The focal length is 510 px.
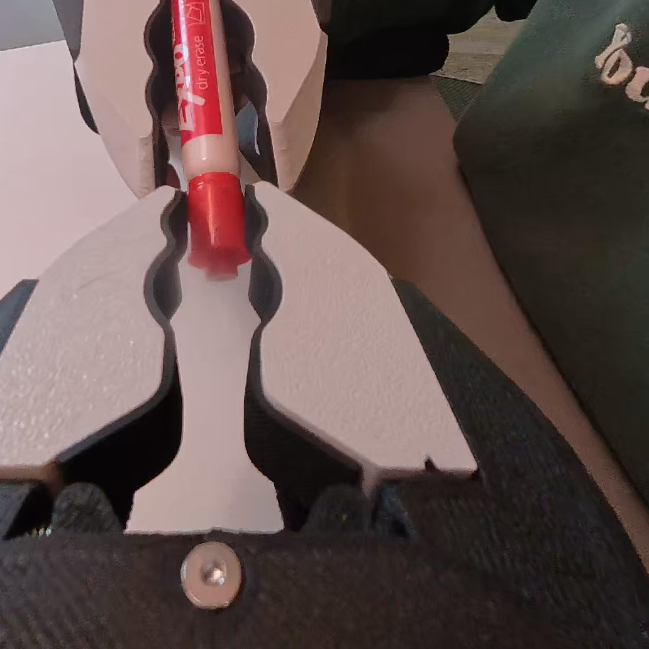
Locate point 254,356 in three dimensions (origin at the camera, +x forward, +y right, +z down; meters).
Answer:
(0.081, -0.011, 0.005)

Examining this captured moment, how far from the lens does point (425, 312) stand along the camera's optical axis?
9.5 centimetres

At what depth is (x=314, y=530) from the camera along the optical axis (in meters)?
0.063

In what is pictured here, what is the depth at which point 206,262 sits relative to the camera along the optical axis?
0.132m

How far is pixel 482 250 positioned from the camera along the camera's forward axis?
0.294 metres

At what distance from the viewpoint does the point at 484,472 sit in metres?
0.074

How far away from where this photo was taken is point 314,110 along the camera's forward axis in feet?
0.481

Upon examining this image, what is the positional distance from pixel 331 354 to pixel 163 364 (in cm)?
2.6

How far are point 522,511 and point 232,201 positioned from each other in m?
0.094

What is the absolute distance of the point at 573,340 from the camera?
0.849 feet

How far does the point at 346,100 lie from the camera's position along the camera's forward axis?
332 millimetres

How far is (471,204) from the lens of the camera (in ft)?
1.020

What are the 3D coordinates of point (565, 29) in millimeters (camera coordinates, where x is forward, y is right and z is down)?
(258, 117, -146)

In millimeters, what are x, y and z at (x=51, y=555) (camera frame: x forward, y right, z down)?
(52, -28, 23)
